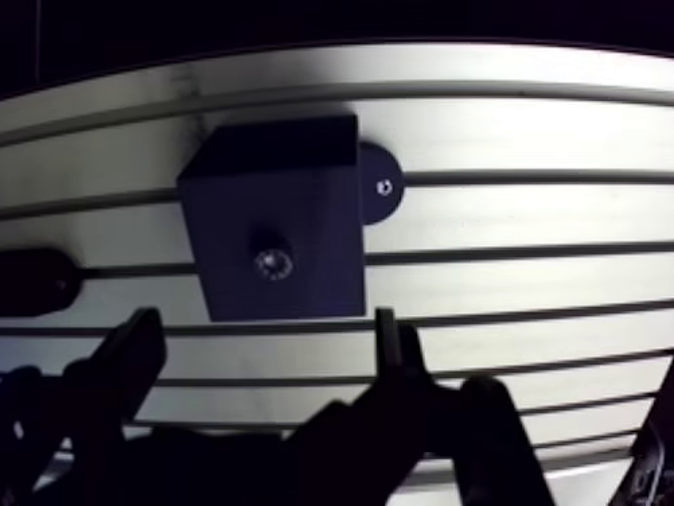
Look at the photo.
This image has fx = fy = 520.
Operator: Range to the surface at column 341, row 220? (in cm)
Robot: 21 centimeters
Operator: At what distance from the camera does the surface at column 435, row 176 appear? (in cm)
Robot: 28 centimeters
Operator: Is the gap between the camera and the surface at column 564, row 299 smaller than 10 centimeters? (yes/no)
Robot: no
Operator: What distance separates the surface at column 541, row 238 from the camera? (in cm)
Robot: 29 centimeters
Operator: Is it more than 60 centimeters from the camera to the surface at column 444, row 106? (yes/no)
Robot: no
